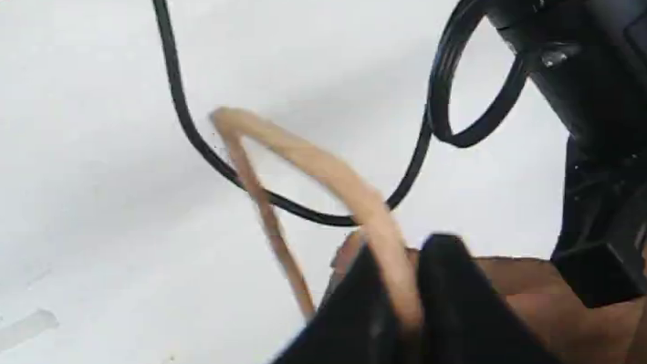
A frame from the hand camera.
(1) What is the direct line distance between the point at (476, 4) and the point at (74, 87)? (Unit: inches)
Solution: Roughly 26.6 inches
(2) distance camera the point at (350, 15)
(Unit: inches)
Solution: Roughly 33.6 inches
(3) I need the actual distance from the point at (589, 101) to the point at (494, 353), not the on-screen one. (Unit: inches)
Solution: Roughly 8.4 inches
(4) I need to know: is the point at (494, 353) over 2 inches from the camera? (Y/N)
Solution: Y
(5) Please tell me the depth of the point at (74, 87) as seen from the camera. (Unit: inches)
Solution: Roughly 34.8 inches
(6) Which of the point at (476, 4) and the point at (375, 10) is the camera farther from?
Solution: The point at (375, 10)
